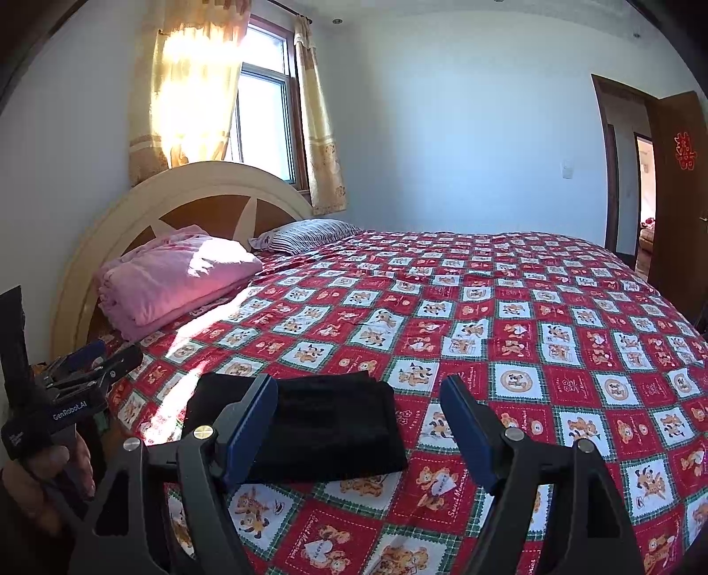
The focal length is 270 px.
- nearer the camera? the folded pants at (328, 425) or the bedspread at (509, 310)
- the folded pants
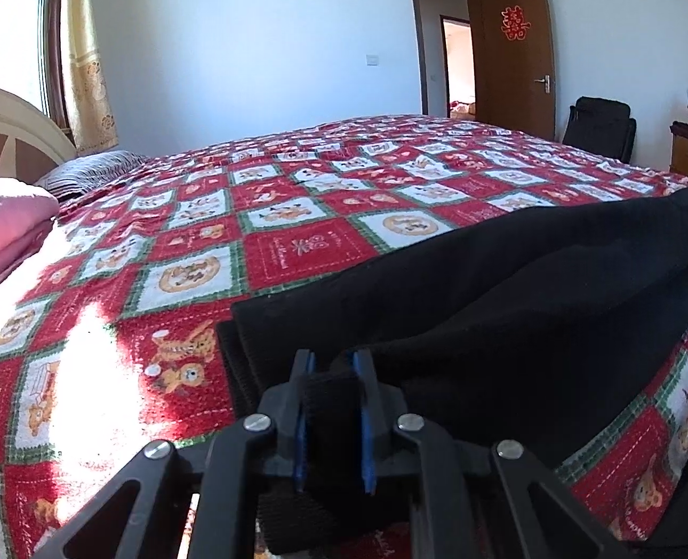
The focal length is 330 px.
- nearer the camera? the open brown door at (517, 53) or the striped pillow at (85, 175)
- the striped pillow
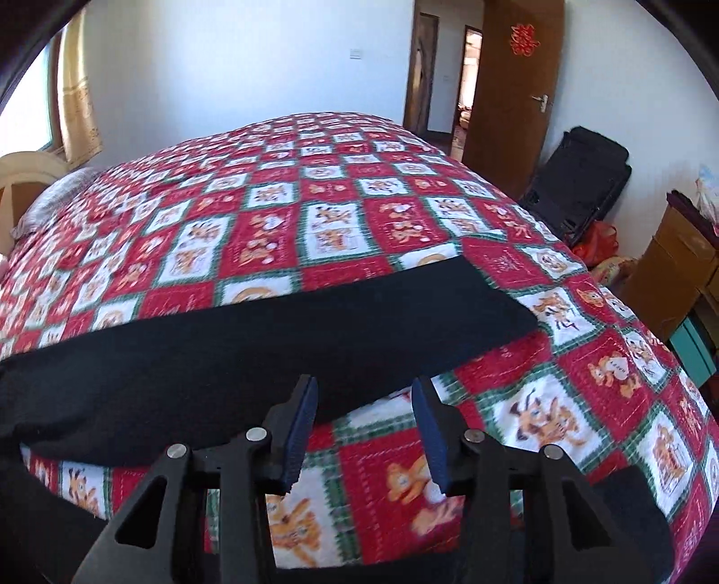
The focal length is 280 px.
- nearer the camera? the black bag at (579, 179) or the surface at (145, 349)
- the surface at (145, 349)
